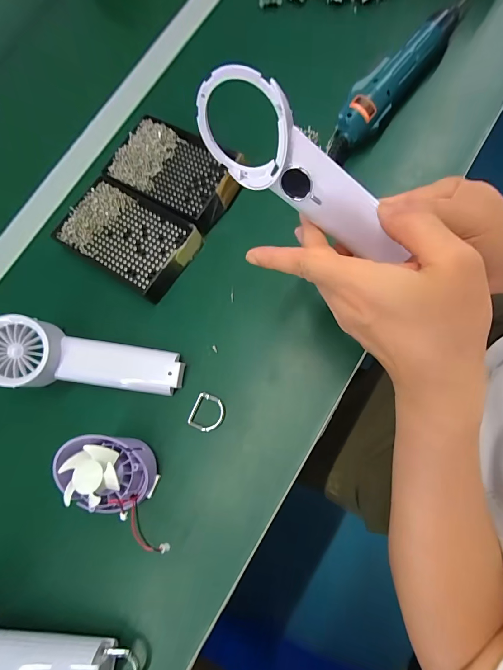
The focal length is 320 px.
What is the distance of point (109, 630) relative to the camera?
0.262m

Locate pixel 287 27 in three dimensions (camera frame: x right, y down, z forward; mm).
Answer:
(56, -410, 477)

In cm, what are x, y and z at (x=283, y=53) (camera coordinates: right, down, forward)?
(5.2, -39.4, 49.8)

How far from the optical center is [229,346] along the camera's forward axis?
32.7cm

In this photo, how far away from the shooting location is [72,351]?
0.324 metres

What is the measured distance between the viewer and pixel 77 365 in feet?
1.055

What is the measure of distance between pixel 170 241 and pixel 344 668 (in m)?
1.063

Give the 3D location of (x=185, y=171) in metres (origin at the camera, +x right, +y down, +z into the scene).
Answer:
(-0.068, -0.177, 0.389)

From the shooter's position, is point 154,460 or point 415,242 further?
point 154,460

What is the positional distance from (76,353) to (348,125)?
13.82 inches

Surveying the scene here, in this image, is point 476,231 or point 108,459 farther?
point 108,459

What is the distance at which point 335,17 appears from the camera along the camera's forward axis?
0.457m

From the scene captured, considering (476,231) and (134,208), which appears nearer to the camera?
(476,231)

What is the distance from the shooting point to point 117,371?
12.50 inches

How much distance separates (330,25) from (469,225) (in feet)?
1.364

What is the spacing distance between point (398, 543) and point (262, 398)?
0.538 feet

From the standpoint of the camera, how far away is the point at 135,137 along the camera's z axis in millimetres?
406

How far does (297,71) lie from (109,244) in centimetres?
38.9

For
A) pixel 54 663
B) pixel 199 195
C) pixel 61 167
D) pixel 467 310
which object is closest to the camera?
pixel 467 310

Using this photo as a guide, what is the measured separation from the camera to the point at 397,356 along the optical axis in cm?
18.9

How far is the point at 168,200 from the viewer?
1.256 ft

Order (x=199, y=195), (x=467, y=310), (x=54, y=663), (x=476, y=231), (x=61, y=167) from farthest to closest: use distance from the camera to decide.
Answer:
(x=61, y=167), (x=199, y=195), (x=54, y=663), (x=476, y=231), (x=467, y=310)

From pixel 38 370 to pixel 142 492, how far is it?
0.465ft
